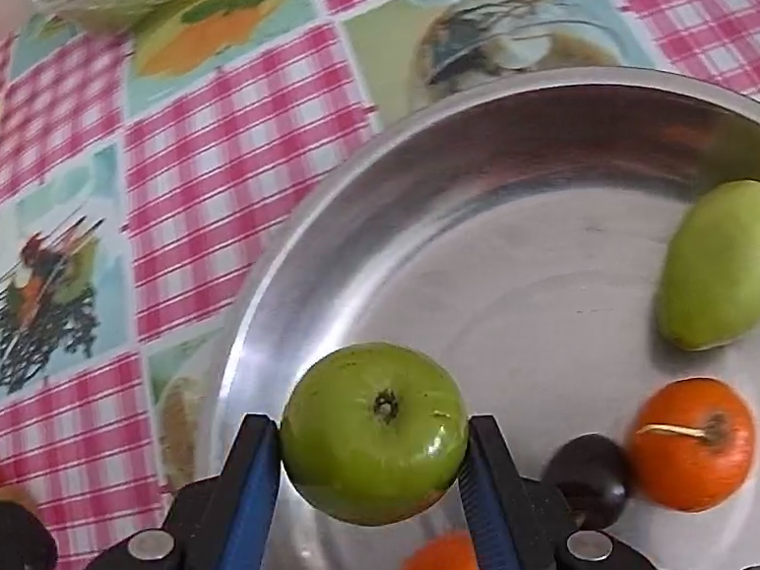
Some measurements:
Without touching the camera, which way should the metal bowl at (500, 232) be moved sideways so that it's centred horizontally in the frame?
left
With fingers that open to 2 cm, is the green fruit at (375, 432) too wide for the gripper to close around it? Reply YES or NO.
YES
Determine if the green fruit at (375, 432) sits right or left of the metal bowl at (500, 232) in the picture.
left
